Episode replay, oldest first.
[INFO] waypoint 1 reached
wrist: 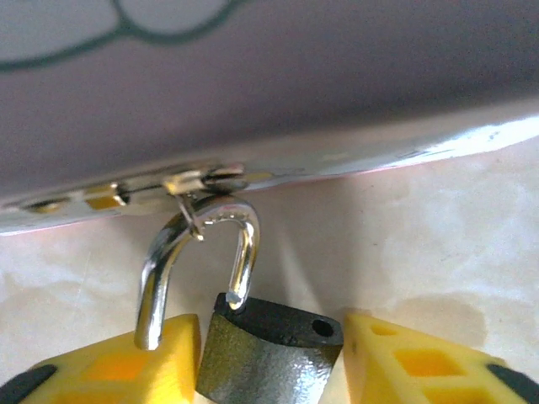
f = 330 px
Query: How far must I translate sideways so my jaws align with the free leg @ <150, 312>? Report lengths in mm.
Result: left by 22 mm
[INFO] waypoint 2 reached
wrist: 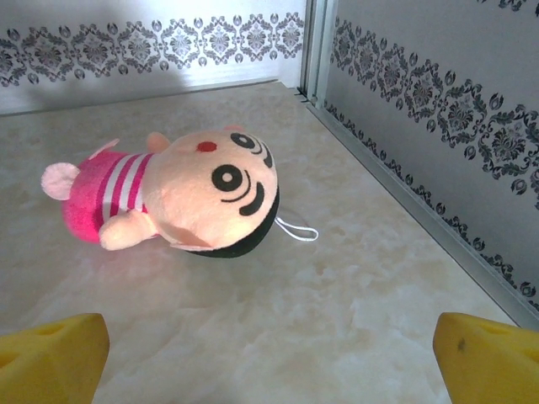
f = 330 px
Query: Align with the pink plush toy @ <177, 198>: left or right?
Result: left
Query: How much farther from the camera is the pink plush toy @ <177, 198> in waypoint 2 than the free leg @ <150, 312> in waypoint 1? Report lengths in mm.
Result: 171 mm
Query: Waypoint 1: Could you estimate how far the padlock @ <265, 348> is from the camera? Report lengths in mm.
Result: 77 mm
